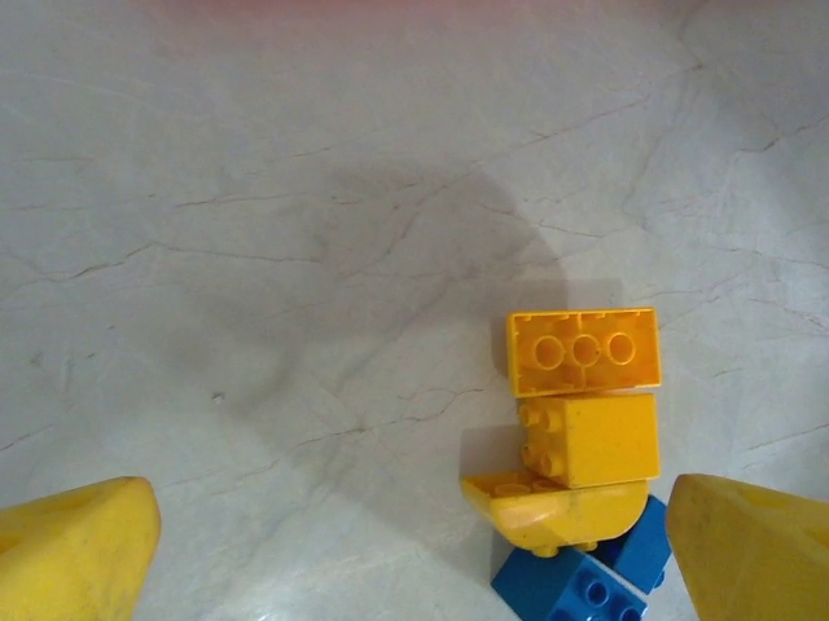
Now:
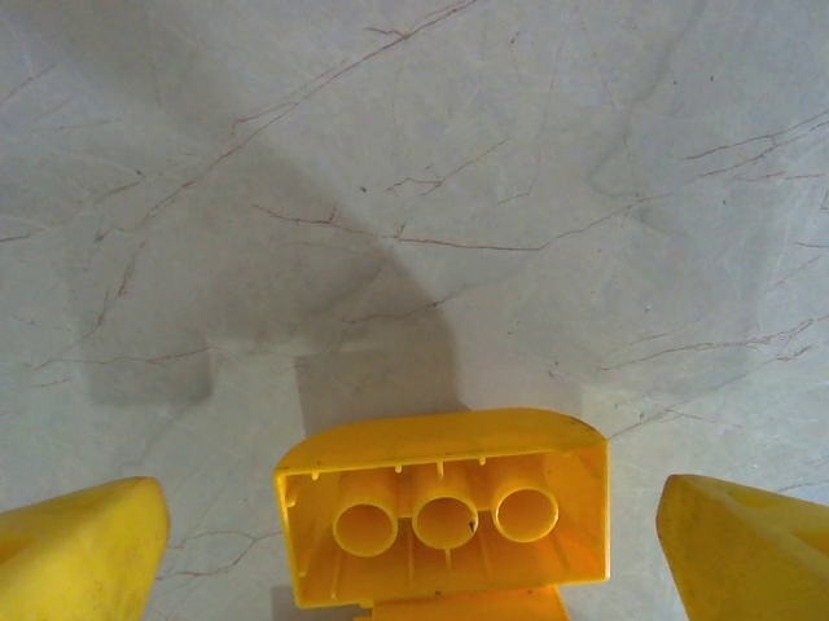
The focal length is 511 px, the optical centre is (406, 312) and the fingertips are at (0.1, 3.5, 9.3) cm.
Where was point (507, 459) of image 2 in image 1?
[613, 315]
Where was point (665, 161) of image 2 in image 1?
[650, 203]
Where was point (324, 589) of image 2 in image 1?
[528, 386]
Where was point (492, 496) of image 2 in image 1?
[606, 337]
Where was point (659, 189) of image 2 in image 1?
[650, 215]
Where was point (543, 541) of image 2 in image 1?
[629, 364]
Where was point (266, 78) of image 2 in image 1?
[486, 144]
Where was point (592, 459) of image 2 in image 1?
[648, 319]
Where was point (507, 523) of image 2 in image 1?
[613, 353]
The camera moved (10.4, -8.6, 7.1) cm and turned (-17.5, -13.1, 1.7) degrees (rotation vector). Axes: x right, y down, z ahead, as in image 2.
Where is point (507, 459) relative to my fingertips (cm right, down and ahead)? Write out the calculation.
Same point in image 1: (613, 315)
Lens distortion: small
Without the rotation = (613, 315) rotated by (17.5, 13.1, -1.7) degrees = (780, 133)
Parallax in y = 133 - 459 = -326 px
Pixels from centre = 133 - 312 = -179 px
Depth = (focal length × move down - pixels from centre × move ahead) / parallax = (511 × (-8.6) - (-179) × 7.1) / (-326) = (-4394.6 - (-1270.9)) / (-326) = -3123.7 / (-326) = 9.6 cm
Right of the camera = (x - centre x) × depth / focal length = (507 - 406) × 9.6 / 511 = 1.9 cm
Down from the camera = (y - centre y) × depth / focal length = (459 - 312) × 9.6 / 511 = 2.8 cm
From the fingertips = (right, down, depth) - fingertips = (1.9, 2.8, 9.6) - (0.1, 3.5, 9.3) = (1.8, -0.7, 0.3) cm
Would closing now pinch that exact spot? maybe
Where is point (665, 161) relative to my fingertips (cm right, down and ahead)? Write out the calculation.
Same point in image 1: (650, 203)
Lens distortion: small
Without the rotation = (650, 203) rotated by (17.5, 13.1, -1.7) degrees = (859, -27)
Parallax in x = 859 - 665 = 194 px
Pixels from centre = 859 - 406 = 453 px
Depth = (focal length × move right - pixels from centre × move ahead) / parallax = (511 × 10.4 - 453 × 7.1) / 194 = (5314.4 - 3216.3) / 194 = 2098.1 / 194 = 10.8 cm
Right of the camera = (x - centre x) × depth / focal length = (665 - 406) × 10.8 / 511 = 5.5 cm
Down from the camera = (y - centre y) × depth / focal length = (161 - 312) × 10.8 / 511 = -3.2 cm
From the fingertips = (right, down, depth) - fingertips = (5.5, -3.2, 10.8) - (0.1, 3.5, 9.3) = (5.4, -6.7, 1.5) cm
Would closing now pinch that exact spot? no
